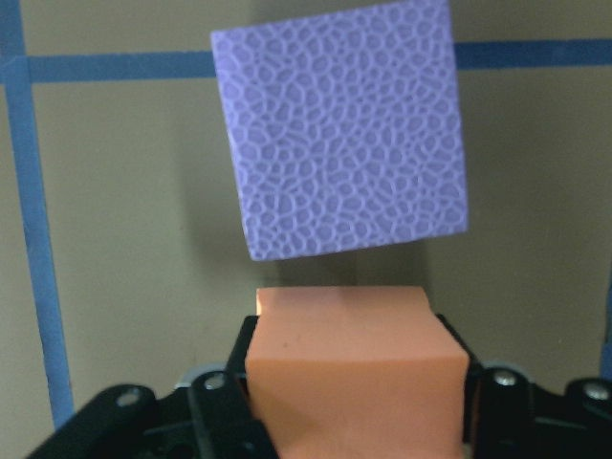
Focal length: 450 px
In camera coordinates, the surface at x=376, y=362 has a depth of 11.2cm.
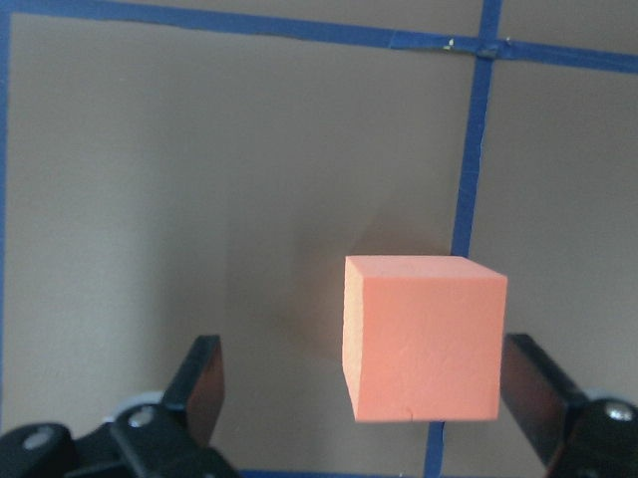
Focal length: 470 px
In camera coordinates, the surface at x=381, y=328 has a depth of 19.0cm.
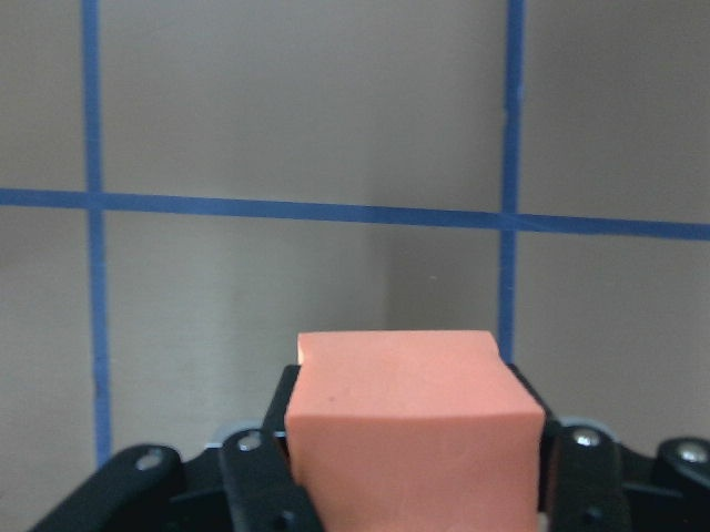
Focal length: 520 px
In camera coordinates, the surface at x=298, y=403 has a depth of 12.4cm.
